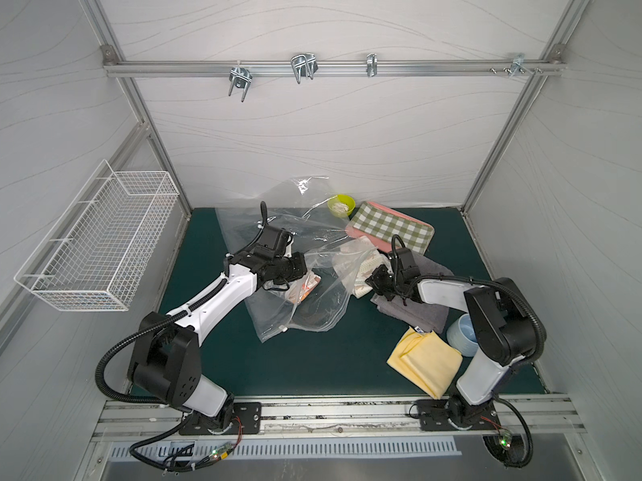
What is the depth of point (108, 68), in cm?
78.4
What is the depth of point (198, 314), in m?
0.478
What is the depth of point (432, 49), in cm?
80.5
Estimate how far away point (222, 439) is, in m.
0.721
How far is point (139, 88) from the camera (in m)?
0.886
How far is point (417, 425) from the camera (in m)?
0.747
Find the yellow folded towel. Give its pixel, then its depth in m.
(428, 360), 0.840 m
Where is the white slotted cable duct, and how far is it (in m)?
(209, 449), 0.715 m
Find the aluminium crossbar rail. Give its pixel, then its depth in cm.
(113, 68), 78.4 cm
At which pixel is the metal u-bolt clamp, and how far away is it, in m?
(239, 76), 0.802 m
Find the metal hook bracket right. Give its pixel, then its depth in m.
(517, 63), 0.780 m
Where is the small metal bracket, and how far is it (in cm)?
(371, 65), 80.1 cm
